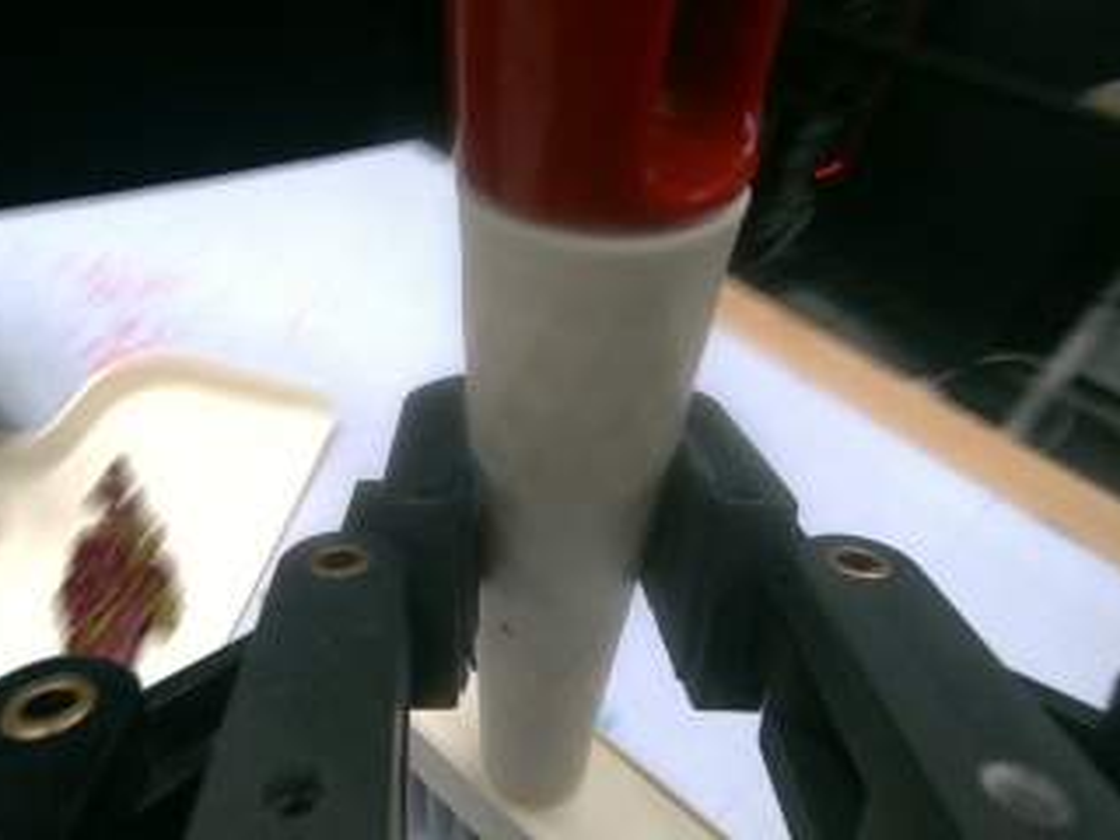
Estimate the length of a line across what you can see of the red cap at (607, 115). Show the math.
Physical size: about 2.4 cm
Endpoints: (456, 115), (757, 115)
Size in the image = 757 - 456 = 301 px
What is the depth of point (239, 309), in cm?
43.5
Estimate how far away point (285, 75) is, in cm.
118.0
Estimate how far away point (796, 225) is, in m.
1.855
